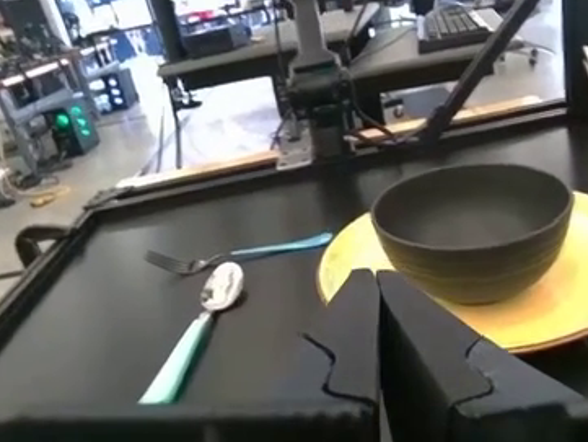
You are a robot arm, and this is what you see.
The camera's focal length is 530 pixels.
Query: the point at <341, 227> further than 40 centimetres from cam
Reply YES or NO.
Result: YES
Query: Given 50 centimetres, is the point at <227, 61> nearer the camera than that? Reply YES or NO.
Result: NO
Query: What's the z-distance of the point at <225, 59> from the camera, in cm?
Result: 113.9 centimetres
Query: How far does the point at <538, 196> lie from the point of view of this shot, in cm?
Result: 39.6 centimetres
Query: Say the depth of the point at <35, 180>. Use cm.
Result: 431.5 centimetres
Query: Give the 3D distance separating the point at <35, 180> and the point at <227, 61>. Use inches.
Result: 146.1 inches
